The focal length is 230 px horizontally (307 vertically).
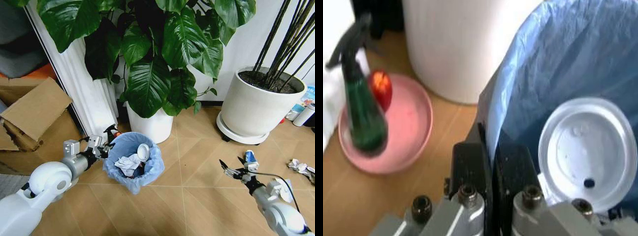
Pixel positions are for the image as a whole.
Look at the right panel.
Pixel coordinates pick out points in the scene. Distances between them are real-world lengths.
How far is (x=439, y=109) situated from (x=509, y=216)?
1.664 ft

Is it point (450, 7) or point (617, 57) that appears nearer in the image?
point (617, 57)

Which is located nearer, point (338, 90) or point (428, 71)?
point (338, 90)

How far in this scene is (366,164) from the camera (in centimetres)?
47.4

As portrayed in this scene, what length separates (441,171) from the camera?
0.510 m

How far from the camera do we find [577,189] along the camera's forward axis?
226 millimetres

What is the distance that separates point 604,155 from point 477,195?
182 millimetres

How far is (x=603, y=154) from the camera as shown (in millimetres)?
227

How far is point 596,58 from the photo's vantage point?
20.2cm

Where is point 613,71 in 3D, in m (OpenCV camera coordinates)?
(0.117, -0.030, 0.207)

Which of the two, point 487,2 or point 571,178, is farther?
point 487,2

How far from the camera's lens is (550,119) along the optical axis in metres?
0.230

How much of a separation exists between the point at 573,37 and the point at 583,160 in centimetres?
9.6

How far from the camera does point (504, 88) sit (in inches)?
4.61

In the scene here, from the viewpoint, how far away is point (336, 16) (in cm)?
41.4

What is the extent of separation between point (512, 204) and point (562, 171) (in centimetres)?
15.5

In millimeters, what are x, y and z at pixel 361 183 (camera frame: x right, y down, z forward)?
(-253, 104, 464)
